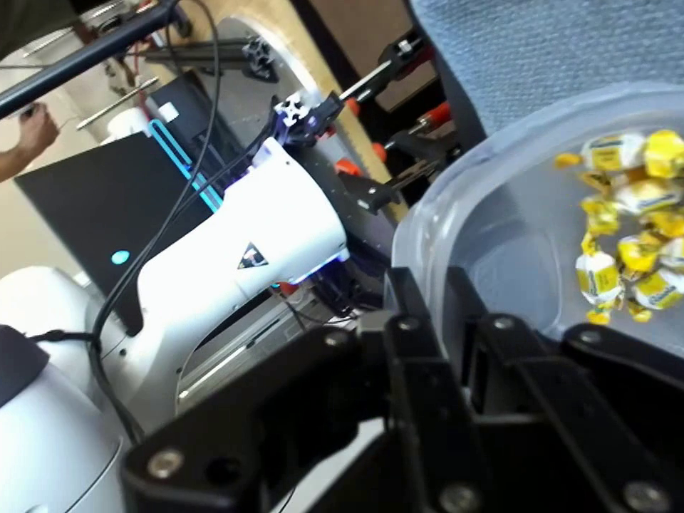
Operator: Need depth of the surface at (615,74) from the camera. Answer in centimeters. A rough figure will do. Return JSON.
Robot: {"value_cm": 25}
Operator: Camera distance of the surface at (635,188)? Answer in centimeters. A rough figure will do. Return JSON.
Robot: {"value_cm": 18}
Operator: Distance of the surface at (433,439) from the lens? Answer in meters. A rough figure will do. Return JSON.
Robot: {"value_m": 0.08}
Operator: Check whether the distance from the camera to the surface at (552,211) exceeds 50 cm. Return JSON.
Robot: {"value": false}
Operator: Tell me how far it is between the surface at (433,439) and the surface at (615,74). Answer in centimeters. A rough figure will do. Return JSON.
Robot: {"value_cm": 24}
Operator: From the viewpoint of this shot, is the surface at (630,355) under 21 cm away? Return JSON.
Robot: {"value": true}
